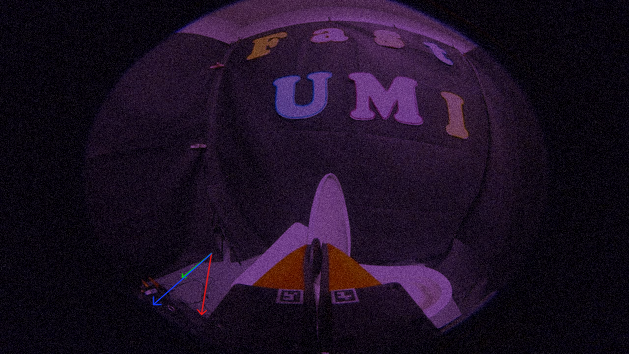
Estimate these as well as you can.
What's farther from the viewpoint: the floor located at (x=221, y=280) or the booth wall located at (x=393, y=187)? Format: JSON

{"estimate": "floor"}

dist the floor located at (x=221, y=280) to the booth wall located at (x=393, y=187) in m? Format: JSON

{"estimate_m": 1.366}

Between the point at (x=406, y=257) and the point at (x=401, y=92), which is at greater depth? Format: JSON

{"estimate": "point at (x=406, y=257)"}

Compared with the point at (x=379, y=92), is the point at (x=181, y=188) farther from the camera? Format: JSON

{"estimate": true}

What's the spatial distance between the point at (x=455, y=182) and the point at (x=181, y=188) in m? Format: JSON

{"estimate_m": 1.581}

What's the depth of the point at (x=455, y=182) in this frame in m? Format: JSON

{"estimate_m": 0.633}

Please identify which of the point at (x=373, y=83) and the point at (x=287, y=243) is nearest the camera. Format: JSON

{"estimate": "point at (x=287, y=243)"}

